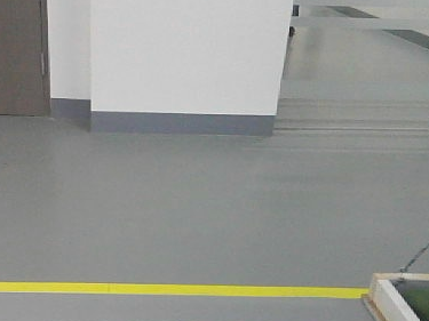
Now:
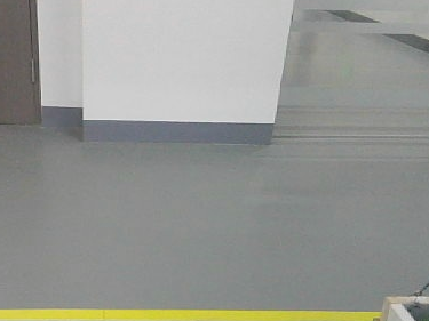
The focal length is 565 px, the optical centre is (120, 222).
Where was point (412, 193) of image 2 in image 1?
[407, 182]
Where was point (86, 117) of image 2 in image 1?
[94, 108]
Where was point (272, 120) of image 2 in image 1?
[274, 112]
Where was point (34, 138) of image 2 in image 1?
[44, 129]
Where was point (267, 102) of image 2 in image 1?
[268, 95]
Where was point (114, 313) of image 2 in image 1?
[119, 287]
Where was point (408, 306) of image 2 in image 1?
[394, 282]
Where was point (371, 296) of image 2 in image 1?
[361, 274]
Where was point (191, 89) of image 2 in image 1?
[196, 82]
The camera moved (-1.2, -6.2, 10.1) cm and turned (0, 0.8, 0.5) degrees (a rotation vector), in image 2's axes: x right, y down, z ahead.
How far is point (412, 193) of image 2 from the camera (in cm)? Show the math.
In image 1: (407, 182)
Lens distortion: small
Without the rotation = (407, 182) rotated by (0, -0.8, -0.5) degrees = (397, 180)
Shift in x = 397 − 412 = -15 px
Pixels from centre = 397 − 120 = 277 px
Depth = (focal length × move right − pixels from centre × move ahead) ÷ shift = (565 × (-1.2) − 277 × 10.1) ÷ (-15) = (-678 − 2797.7) ÷ (-15) = -3475.7 ÷ (-15) = 231.7 cm
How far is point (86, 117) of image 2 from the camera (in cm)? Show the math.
In image 1: (94, 108)
Lens distortion: small
Without the rotation = (94, 108) rotated by (0, -0.8, -0.5) degrees = (85, 108)
Shift in y = 108 − 117 = -9 px, too small to triangulate
Depth ≈ 277.6 cm
